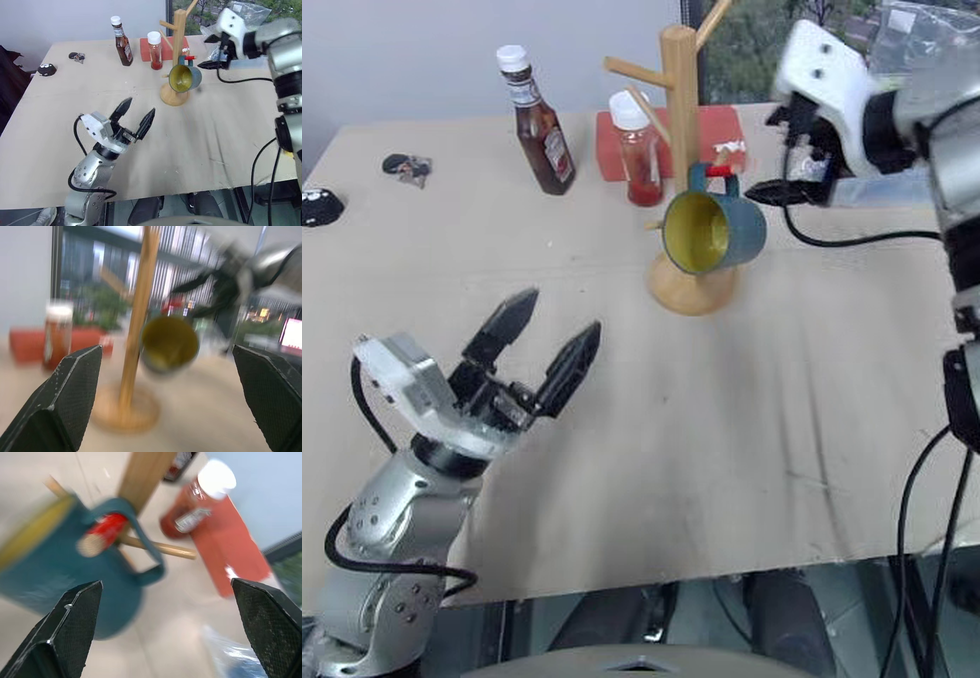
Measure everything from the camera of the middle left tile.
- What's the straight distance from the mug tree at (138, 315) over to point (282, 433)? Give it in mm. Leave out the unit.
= 214
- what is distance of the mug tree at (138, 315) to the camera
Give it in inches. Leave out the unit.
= 10.1
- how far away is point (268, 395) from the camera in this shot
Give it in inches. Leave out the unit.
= 2.7
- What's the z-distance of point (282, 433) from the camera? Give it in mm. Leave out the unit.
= 61
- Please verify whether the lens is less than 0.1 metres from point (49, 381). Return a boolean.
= true
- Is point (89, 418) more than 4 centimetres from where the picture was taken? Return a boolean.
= true
